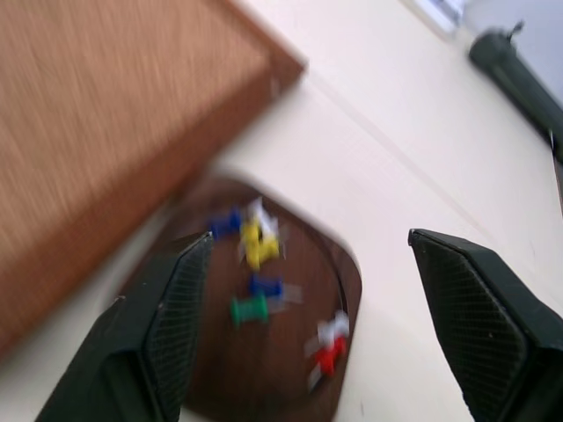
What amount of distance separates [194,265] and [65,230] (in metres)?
0.054

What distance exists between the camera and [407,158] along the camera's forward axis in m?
0.271

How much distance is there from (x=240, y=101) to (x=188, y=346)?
0.134 meters

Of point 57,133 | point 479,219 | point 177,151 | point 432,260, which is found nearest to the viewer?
point 432,260

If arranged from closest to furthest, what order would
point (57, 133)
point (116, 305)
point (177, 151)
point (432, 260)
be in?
point (116, 305), point (432, 260), point (57, 133), point (177, 151)

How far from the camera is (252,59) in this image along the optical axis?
20.0 cm

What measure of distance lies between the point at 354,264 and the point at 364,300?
1.9cm

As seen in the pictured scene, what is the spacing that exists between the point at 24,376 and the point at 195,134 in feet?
0.348

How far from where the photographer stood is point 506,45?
1.443 ft

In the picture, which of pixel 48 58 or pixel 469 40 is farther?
pixel 469 40

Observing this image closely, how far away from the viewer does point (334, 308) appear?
0.155 meters

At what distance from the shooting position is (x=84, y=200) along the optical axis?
0.381 ft

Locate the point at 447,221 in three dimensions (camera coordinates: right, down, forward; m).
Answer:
(0.130, 0.008, 0.261)

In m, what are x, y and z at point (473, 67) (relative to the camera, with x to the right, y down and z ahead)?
(0.275, -0.201, 0.475)

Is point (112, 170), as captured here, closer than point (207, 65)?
Yes

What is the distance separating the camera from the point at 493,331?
65 millimetres

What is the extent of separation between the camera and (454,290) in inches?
3.07

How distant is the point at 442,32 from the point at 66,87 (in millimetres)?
474

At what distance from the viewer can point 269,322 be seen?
0.452 ft

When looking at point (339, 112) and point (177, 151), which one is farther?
point (339, 112)

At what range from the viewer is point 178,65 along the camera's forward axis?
16.8 cm

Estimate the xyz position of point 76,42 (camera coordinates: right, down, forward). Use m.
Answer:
(-0.085, -0.072, 0.144)

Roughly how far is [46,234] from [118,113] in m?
0.058
